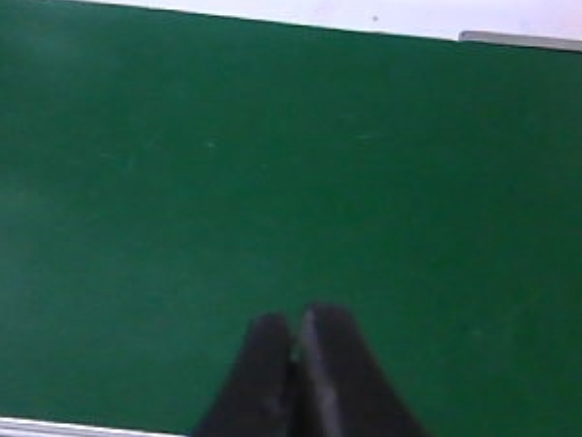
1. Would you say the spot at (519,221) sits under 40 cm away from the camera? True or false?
True.
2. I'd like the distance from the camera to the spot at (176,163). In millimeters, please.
About 312 mm.
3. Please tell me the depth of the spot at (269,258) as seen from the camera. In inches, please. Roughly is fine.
About 12 in.
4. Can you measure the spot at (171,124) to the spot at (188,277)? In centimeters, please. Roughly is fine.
About 5 cm.
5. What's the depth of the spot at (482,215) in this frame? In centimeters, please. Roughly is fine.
About 31 cm.
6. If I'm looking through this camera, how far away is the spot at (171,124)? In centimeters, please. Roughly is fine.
About 32 cm.
